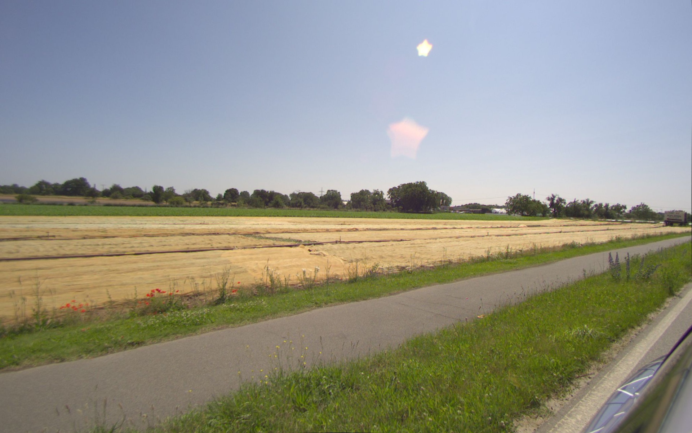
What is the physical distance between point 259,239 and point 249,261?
30.9 feet

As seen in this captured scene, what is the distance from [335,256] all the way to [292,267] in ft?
10.4

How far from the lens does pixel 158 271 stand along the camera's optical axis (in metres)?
11.1

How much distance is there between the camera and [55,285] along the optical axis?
8.86 m

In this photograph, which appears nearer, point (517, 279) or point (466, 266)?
point (517, 279)

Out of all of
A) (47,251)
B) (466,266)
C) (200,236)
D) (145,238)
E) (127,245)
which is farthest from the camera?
(200,236)

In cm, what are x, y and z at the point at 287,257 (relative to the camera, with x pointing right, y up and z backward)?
(-227, -182, -1506)

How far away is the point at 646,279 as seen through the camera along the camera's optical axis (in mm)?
7484

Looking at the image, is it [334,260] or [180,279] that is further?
[334,260]

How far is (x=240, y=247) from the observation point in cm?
1811

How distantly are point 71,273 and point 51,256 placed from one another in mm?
3970

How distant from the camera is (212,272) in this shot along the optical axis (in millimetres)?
11040

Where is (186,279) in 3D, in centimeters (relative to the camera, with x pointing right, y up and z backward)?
(-429, -178, -993)

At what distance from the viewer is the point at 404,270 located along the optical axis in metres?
11.2

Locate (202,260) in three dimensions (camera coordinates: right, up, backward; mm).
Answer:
(-5173, -1724, -13345)

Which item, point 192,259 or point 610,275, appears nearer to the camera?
point 610,275

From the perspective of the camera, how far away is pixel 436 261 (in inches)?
581

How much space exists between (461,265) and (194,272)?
901cm

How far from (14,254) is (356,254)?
13.3m

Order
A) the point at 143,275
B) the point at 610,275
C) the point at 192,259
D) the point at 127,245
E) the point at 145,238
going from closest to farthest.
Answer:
1. the point at 610,275
2. the point at 143,275
3. the point at 192,259
4. the point at 127,245
5. the point at 145,238

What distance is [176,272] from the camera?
10911 mm

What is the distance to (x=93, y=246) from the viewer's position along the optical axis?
53.9 ft

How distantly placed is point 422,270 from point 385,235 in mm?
17368
